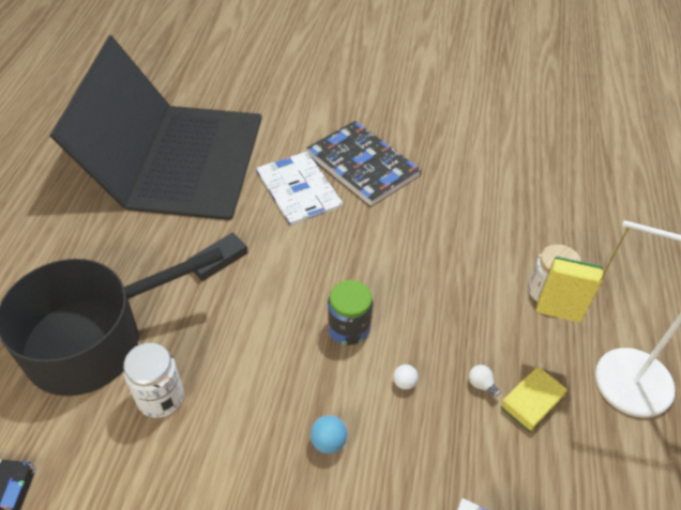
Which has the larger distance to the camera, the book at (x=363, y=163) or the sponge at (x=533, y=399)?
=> The book
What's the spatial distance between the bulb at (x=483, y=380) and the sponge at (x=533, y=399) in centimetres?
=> 8 cm
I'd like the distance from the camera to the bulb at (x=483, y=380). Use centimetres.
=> 110 cm
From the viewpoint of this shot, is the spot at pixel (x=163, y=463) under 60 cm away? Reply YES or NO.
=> NO
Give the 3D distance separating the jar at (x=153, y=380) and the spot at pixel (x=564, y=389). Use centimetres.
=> 65 cm
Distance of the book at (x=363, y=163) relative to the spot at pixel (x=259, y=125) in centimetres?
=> 27 cm
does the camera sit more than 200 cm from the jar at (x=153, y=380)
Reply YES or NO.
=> NO
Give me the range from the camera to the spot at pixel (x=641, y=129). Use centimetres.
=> 156 cm
